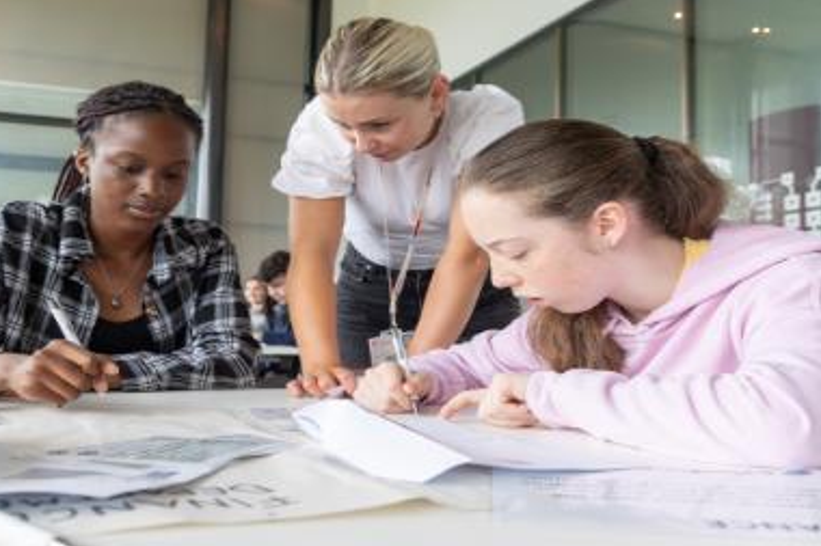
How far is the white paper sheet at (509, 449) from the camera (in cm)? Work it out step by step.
Opposite edges: (293, 412), (679, 467)
Actual span ~ 32.6 cm
Apparent span = sqrt((679 - 293)**2 + (467 - 412)**2) = 390 px
Focal length ~ 860 px
Distance from the camera = focal length * actual span / apparent span = 860 * 32.6 / 390 = 71.9 cm
